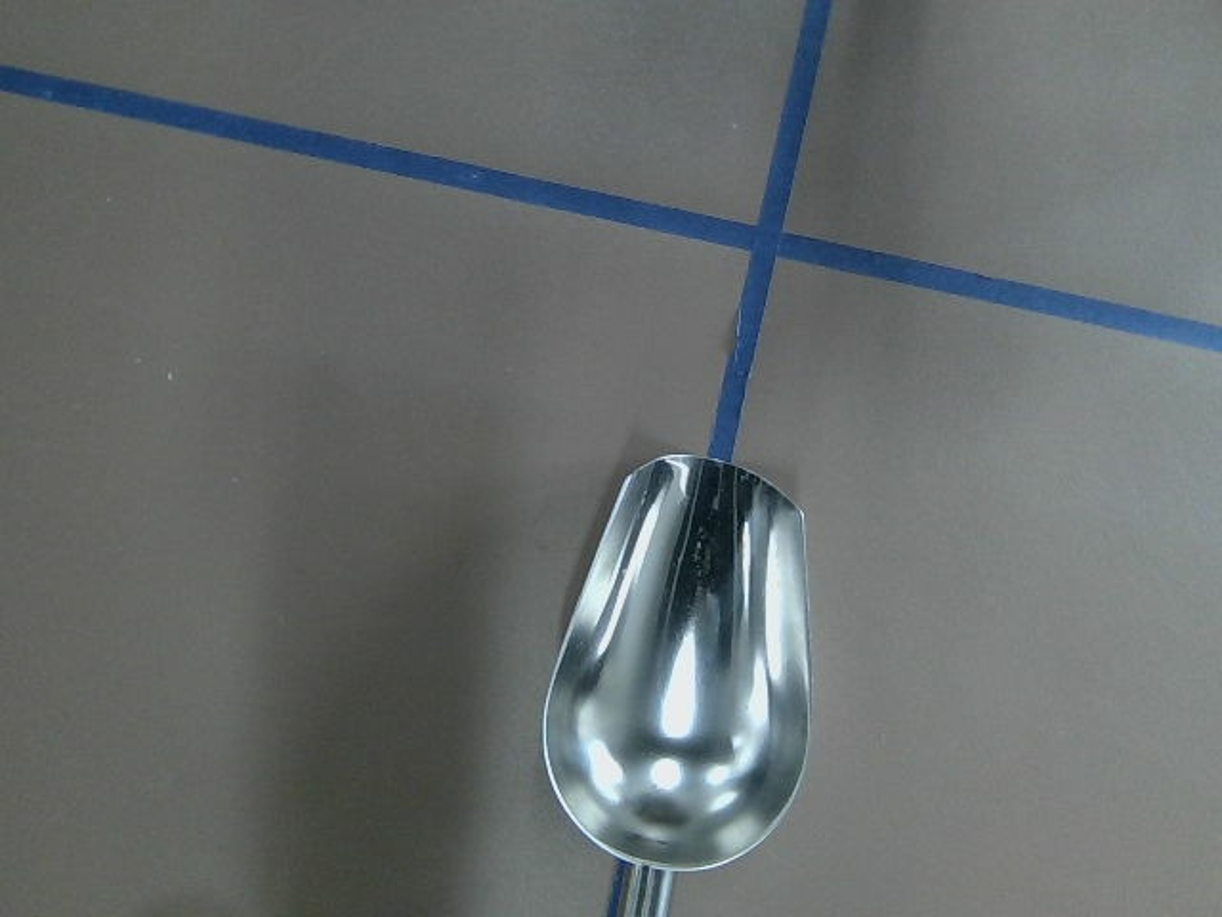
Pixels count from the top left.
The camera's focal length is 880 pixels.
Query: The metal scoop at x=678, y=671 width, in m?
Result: Approx. 0.096 metres.
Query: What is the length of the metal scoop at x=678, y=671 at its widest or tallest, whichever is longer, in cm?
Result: Approx. 15.1 centimetres.
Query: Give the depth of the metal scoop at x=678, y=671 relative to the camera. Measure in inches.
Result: Approx. 13.1 inches.
